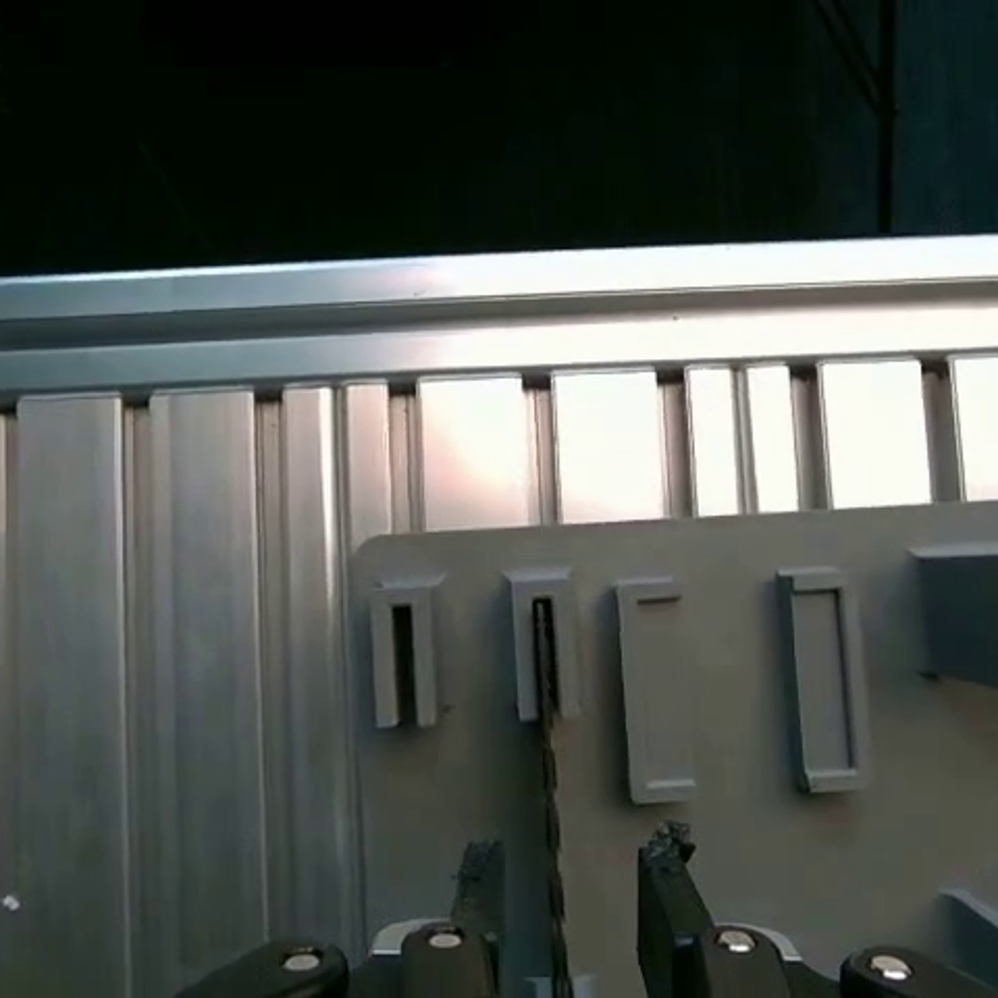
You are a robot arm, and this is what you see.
How long is the grey holder block at <818, 601>, in cm? Format: JSON
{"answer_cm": 5.9}
is the grey holder block at <818, 601> thinner than 3.9 centimetres across
Format: JSON
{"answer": true}
Give me the direct distance from the grey holder block at <818, 601> to the grey plastic holder plate at <757, 705>. (Unit: cm) Format: JSON
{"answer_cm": 3.4}
What is the depth value of the grey holder block at <818, 601>, in cm? Format: JSON
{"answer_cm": 22.5}
Let me know the depth of the grey plastic holder plate at <757, 705>. (Unit: cm) Format: JSON
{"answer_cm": 23.1}
